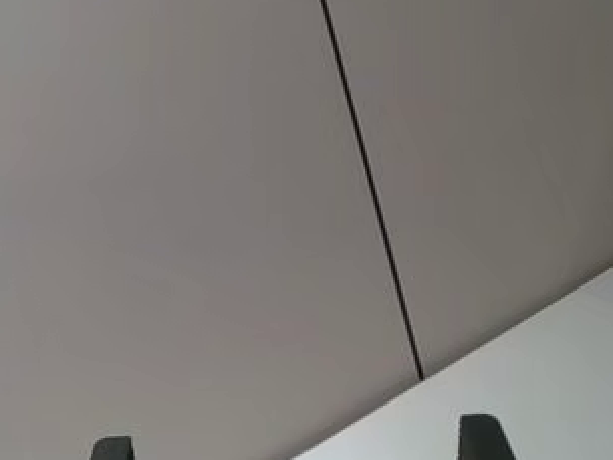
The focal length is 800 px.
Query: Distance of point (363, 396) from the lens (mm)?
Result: 593 mm
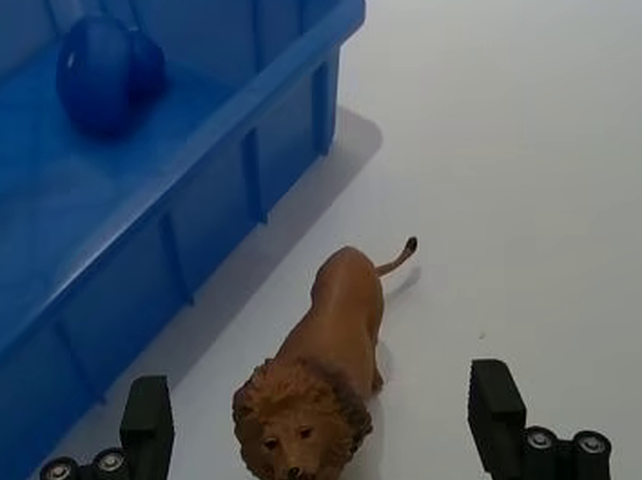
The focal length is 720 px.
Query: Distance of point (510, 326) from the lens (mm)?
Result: 262 mm
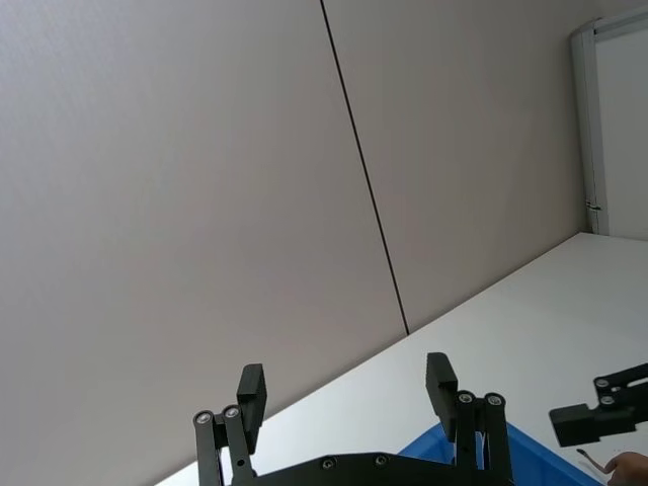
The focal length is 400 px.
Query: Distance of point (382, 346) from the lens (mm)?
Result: 585 mm
